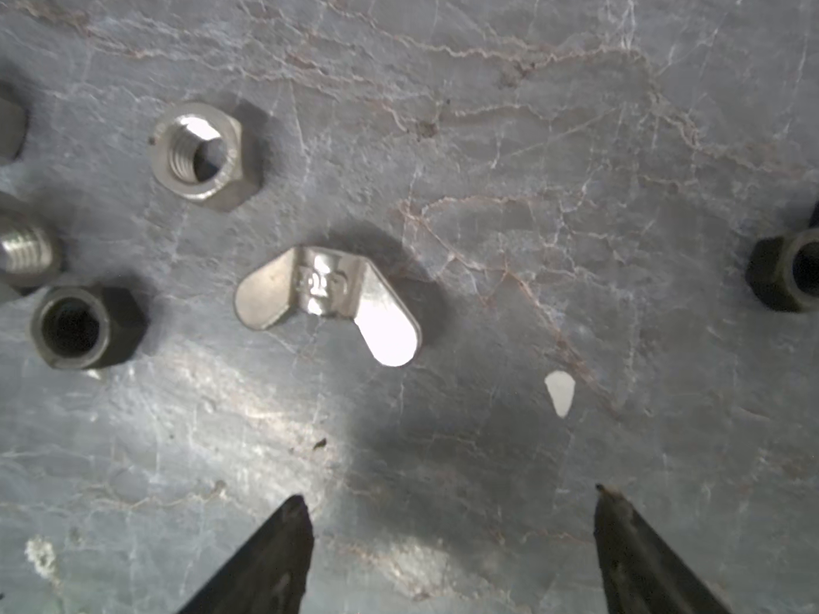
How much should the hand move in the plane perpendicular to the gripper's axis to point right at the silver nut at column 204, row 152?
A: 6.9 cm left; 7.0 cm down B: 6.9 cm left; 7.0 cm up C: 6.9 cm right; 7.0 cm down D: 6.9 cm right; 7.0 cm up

B

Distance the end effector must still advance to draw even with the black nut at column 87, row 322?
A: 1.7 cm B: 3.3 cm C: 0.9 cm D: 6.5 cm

B

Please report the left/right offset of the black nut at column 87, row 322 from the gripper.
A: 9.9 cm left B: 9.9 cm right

A

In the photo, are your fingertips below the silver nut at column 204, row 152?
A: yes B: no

A

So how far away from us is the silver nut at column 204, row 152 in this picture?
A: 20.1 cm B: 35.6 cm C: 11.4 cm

C

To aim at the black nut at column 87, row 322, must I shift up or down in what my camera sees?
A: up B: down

A

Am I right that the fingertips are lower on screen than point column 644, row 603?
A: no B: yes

A

